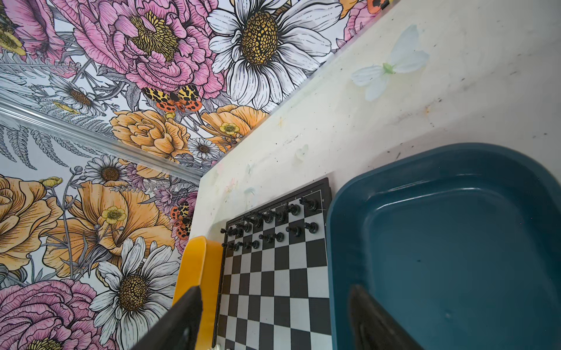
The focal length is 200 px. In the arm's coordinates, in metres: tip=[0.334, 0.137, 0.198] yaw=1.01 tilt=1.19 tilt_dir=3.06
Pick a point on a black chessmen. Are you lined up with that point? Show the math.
Black chessmen: at (312, 227)
Going straight down, the gripper lands at: (408, 296)
Error right in the picture ≈ -0.096 m
Error up in the picture ≈ 0.086 m
Picture right, in the arm's axes = (cos(yaw), sin(yaw)) = (cos(1.01), sin(1.01)) = (0.532, 0.847)
Picture up, in the arm's axes = (-sin(yaw), cos(yaw)) = (-0.847, 0.532)
Move = error right · picture right + error up · picture up = -0.096 · (0.532, 0.847) + 0.086 · (-0.847, 0.532) = (-0.124, -0.036) m
Target = tip + move = (0.334, 0.137) + (-0.124, -0.036) = (0.210, 0.101) m
Distance to move = √((-0.124)² + (-0.036)²) = 0.129 m
Lined up (within 0.02 m)? 0.129 ≥ 0.02, so no
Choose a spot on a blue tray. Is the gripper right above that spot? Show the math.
Blue tray: at (445, 225)
Going straight down, the gripper lands at: (408, 296)
Error right in the picture ≈ 0.050 m
Error up in the picture ≈ 0.059 m
Picture right, in the arm's axes = (cos(yaw), sin(yaw)) = (cos(1.01), sin(1.01)) = (0.532, 0.847)
Picture up, in the arm's axes = (-sin(yaw), cos(yaw)) = (-0.847, 0.532)
Move = error right · picture right + error up · picture up = 0.050 · (0.532, 0.847) + 0.059 · (-0.847, 0.532) = (-0.023, 0.074) m
Target = tip + move = (0.334, 0.137) + (-0.023, 0.074) = (0.311, 0.211) m
Distance to move = √((-0.023)² + 0.074²) = 0.077 m
Lined up (within 0.02 m)? 0.077 ≥ 0.02, so no
